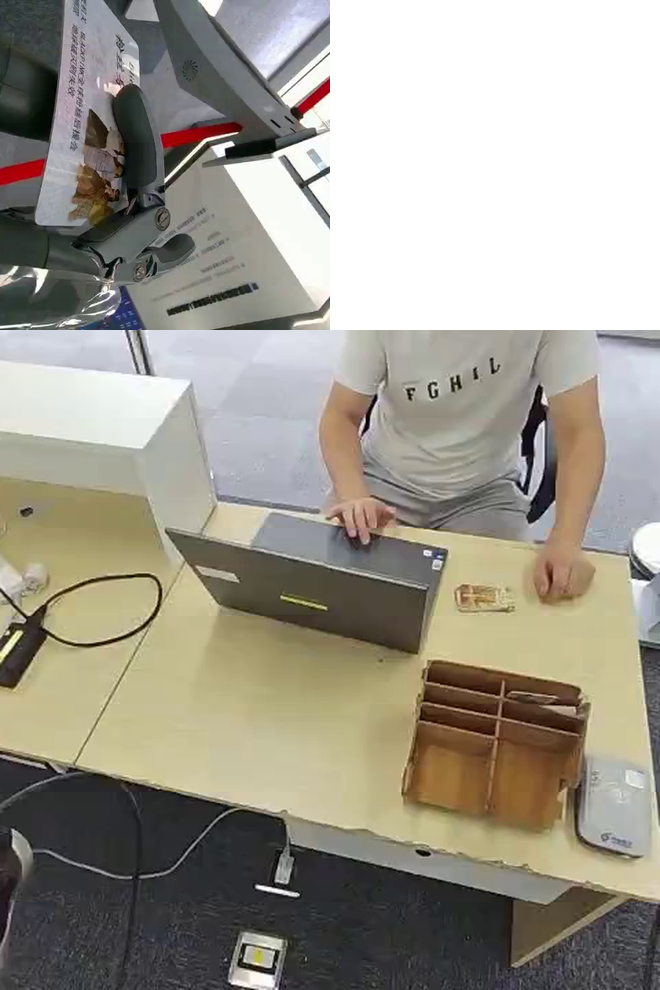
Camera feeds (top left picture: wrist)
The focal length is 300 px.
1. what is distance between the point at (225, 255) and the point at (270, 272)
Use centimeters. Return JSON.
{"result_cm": 52.3}
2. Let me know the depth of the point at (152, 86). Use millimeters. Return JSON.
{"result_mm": 2200}
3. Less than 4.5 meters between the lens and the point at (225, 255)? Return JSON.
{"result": true}
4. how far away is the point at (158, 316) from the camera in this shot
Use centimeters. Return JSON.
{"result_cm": 444.5}
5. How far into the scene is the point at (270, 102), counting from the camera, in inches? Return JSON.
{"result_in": 48.6}
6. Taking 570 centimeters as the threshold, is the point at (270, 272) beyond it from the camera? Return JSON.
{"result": false}
